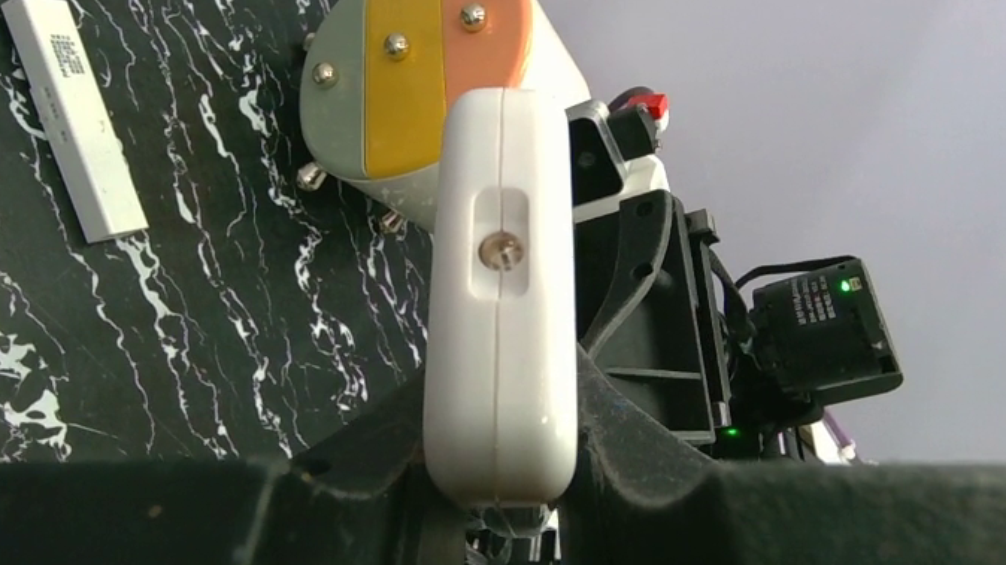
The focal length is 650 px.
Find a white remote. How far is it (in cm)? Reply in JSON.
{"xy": [499, 394], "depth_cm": 7.3}
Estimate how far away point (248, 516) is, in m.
0.042
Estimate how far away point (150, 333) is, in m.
0.431
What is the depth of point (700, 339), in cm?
25.7
